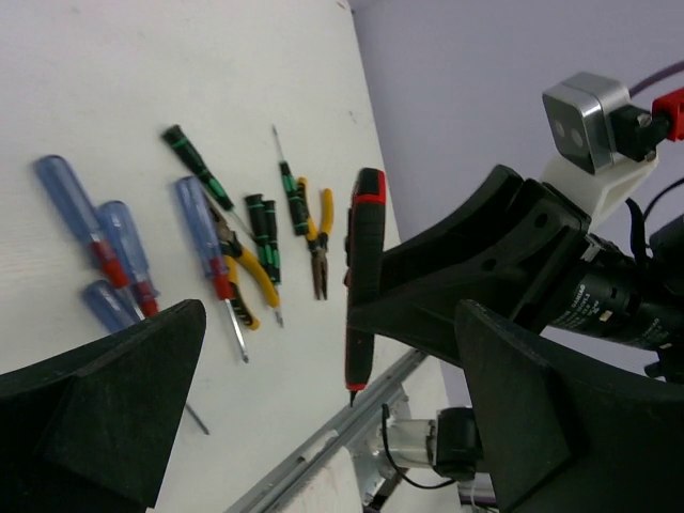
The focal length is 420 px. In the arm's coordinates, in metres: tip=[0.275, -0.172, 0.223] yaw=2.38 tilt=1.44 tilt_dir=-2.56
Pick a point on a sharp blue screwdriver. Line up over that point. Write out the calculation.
Sharp blue screwdriver: at (112, 310)
Spot straight below the gripper: (23, 368)
Offset right in the image ≈ 0.041 m
Offset up in the image ≈ 0.046 m
Image right, in the arm's axes = (cos(yaw), sin(yaw)) = (cos(2.38), sin(2.38)) = (-0.724, 0.690)
Image up, in the arm's axes = (-sin(yaw), cos(yaw)) = (-0.690, -0.724)
Move = offset right · image right + offset up · image up = 0.041 · (-0.724, 0.690) + 0.046 · (-0.690, -0.724) = (-0.061, -0.005) m
New position = tip + move = (0.275, -0.172) + (-0.061, -0.005) = (0.214, -0.177) m
Length of the move = √((-0.061)² + (-0.005)²) = 0.061 m
Lined up to begin with (within 0.02 m)? 0.061 ≥ 0.02, so no
